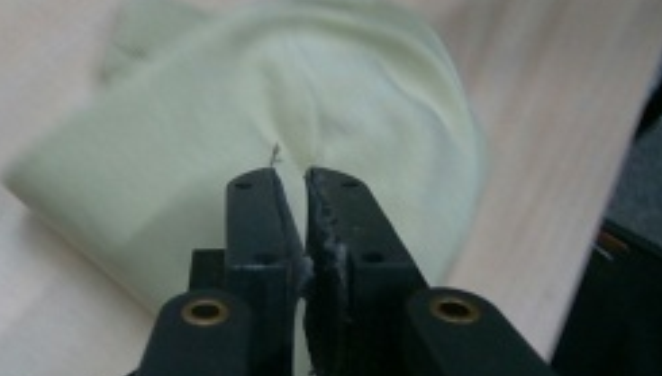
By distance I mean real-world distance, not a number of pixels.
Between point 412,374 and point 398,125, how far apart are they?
0.068 m

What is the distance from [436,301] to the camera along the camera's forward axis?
6.9 cm

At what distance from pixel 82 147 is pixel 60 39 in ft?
0.215

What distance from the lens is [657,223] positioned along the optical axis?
3.777 ft

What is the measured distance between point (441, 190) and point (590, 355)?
18.6 cm

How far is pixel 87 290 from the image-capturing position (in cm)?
11.9

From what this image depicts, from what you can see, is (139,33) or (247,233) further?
(139,33)

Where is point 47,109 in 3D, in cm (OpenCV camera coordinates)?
(-6.9, -1.9, 13.4)

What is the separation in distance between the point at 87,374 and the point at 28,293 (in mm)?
21

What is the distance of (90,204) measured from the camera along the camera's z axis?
93mm

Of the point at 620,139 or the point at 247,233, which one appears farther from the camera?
the point at 620,139

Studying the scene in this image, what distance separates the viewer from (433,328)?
0.065 metres

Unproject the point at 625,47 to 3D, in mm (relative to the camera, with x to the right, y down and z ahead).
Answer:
(99, -48, 215)

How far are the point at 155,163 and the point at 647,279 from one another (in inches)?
11.95

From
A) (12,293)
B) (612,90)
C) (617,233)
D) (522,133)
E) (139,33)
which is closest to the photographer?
(12,293)

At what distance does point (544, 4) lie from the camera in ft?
0.697

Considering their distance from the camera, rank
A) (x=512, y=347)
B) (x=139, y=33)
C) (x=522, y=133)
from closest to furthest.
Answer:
(x=512, y=347) < (x=139, y=33) < (x=522, y=133)

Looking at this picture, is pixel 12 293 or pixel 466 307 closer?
pixel 466 307

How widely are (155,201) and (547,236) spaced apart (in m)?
0.111

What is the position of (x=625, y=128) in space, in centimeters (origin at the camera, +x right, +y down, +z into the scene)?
(9.0, -1.9, 19.5)

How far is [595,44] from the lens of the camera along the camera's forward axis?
0.690ft

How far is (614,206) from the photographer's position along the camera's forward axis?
1.139 m

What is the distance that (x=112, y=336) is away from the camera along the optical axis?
11.7 centimetres
